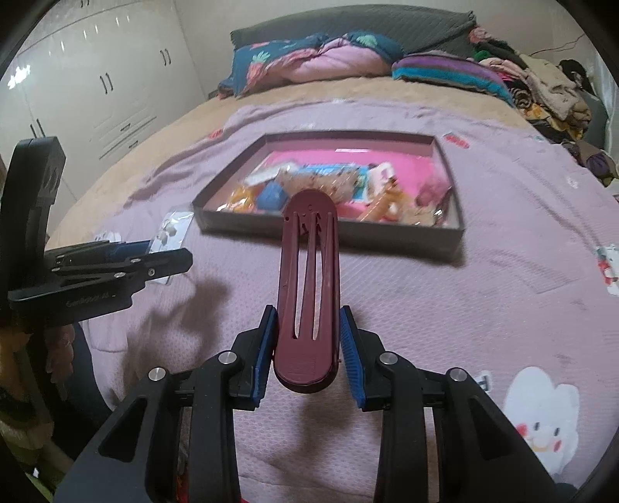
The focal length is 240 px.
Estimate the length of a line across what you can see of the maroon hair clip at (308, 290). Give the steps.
Actual span: about 3.0 cm
Opposite edges: (279, 289), (339, 293)
Span in the image = sqrt((339 - 279)^2 + (293 - 289)^2) = 60 px
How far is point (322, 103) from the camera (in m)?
0.584
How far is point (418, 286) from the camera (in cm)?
18.5
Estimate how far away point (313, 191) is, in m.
0.141
